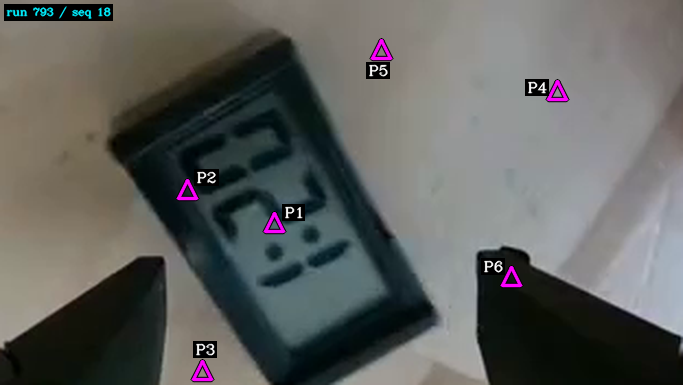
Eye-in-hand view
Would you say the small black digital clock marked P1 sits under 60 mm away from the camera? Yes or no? No
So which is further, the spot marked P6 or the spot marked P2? spot marked P2
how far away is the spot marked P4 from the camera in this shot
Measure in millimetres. 149
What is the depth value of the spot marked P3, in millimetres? 149
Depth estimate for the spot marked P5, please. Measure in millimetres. 137
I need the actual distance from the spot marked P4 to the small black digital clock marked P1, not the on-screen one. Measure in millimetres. 65
